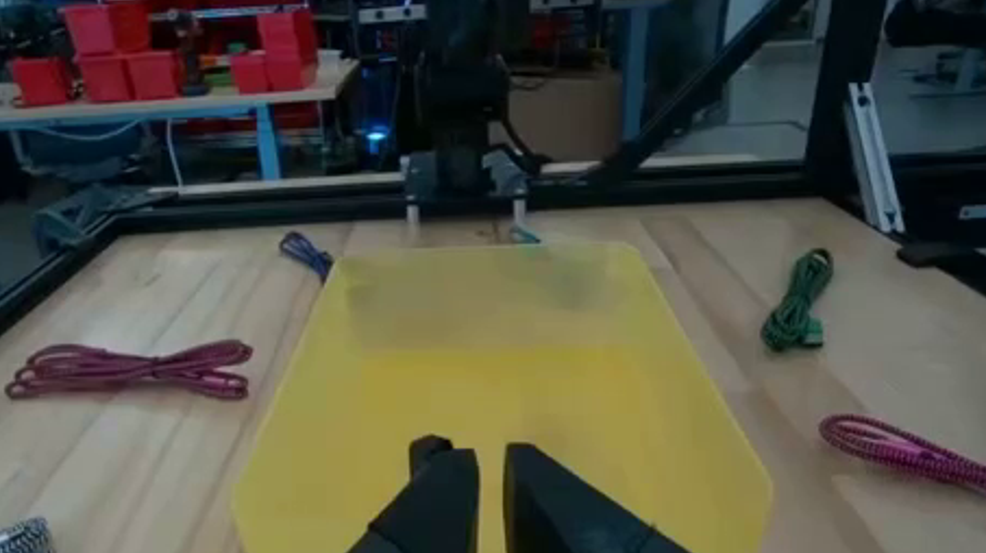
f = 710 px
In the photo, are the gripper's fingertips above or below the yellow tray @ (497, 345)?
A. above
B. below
B. below
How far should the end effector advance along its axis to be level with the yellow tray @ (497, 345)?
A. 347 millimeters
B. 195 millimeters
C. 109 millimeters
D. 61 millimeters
A. 347 millimeters
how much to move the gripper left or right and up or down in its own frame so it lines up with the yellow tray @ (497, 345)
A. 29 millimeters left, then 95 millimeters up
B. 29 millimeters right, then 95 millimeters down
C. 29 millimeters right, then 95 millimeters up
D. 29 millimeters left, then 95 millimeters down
B. 29 millimeters right, then 95 millimeters down
